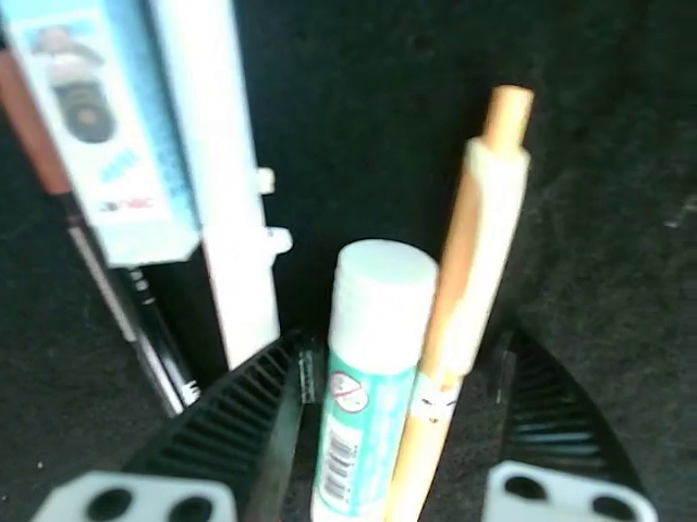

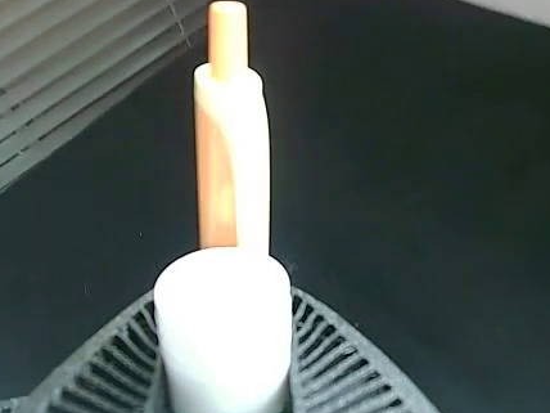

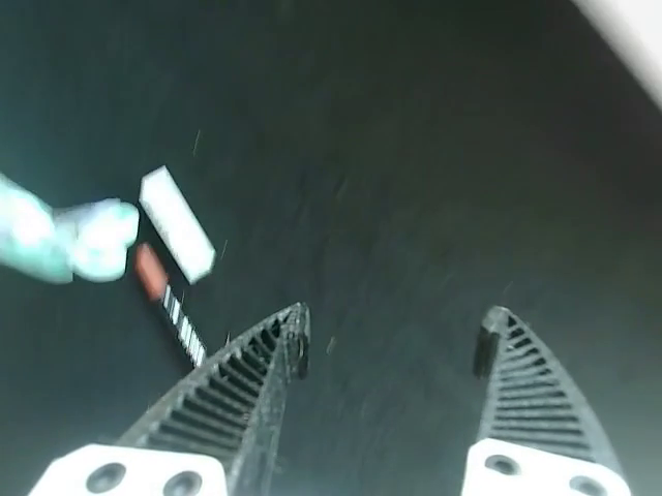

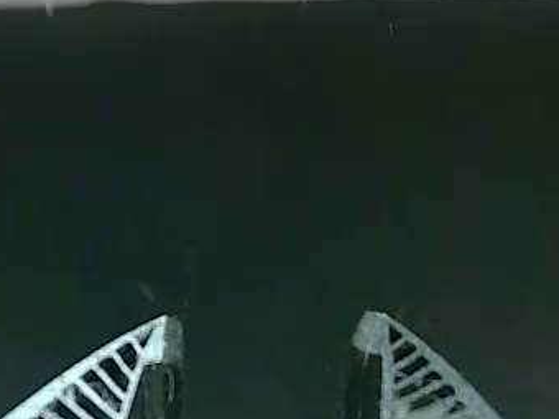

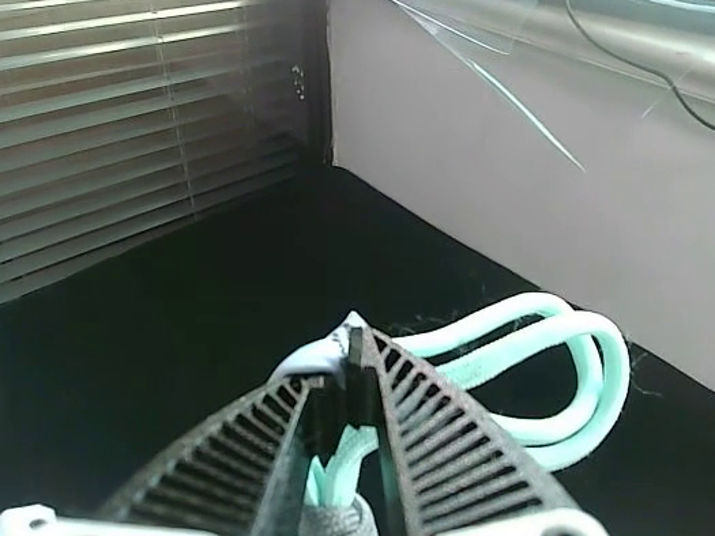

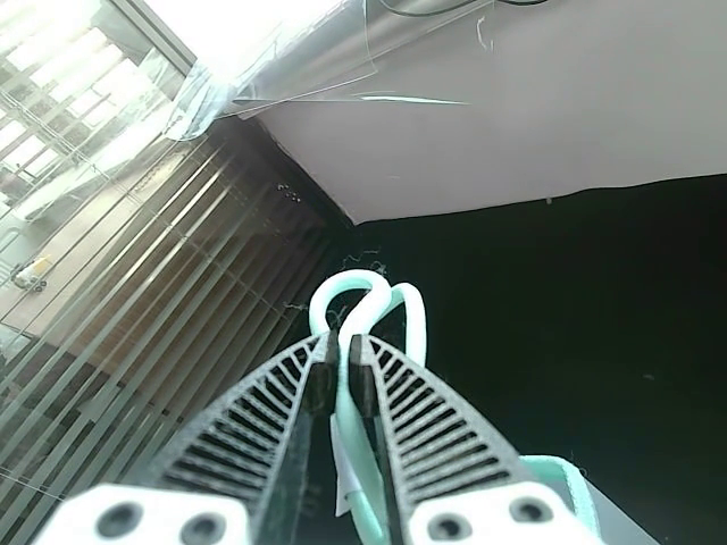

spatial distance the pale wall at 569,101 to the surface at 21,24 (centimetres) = 52.6
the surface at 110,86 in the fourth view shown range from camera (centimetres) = 47.6
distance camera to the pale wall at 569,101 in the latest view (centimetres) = 45.5
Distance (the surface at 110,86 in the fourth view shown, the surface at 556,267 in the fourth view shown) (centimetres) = 28.5
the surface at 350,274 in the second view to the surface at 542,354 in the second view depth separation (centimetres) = 6.4
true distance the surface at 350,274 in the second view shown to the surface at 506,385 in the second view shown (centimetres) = 11.9
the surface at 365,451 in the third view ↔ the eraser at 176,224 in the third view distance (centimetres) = 19.5
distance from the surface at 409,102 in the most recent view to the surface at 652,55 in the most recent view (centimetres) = 21.5
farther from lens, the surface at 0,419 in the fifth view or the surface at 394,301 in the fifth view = surface at 394,301 in the fifth view
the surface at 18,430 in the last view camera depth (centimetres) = 51.7
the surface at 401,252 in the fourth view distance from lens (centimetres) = 36.7
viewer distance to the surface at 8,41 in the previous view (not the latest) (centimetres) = 59.2
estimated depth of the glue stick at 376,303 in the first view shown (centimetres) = 11.6
